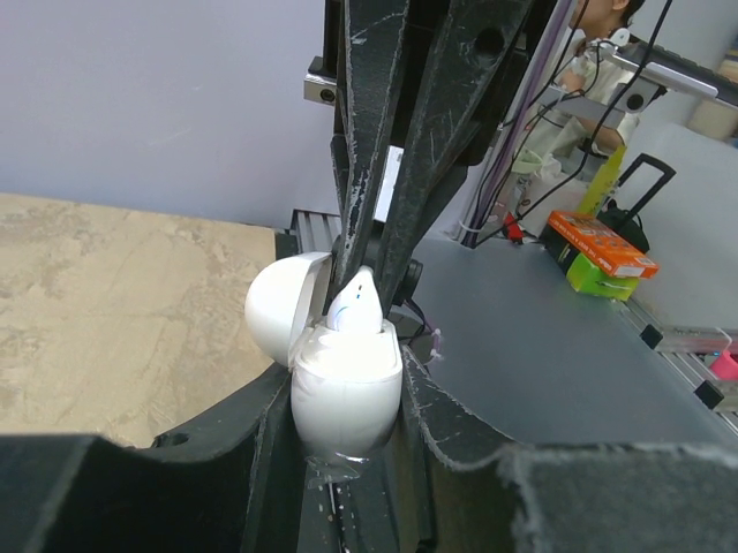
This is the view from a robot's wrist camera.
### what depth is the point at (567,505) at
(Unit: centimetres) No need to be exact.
The depth is 3 cm.

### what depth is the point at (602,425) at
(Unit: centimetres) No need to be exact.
The depth is 50 cm.

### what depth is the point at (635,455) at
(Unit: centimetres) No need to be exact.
The depth is 3 cm.

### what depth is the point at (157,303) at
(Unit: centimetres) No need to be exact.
The depth is 49 cm.

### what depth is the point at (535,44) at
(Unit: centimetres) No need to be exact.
The depth is 15 cm.

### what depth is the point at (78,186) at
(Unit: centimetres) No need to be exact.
The depth is 63 cm.

